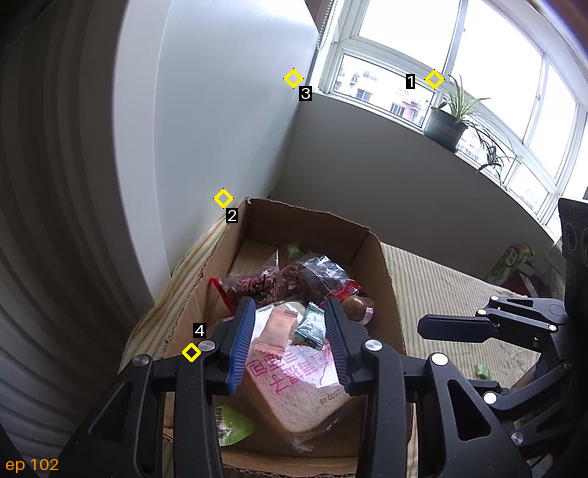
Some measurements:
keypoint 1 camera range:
89 centimetres
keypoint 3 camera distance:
42 centimetres
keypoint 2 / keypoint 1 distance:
149 centimetres
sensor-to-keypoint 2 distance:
30 centimetres
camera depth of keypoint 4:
7 centimetres
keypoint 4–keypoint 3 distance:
54 centimetres
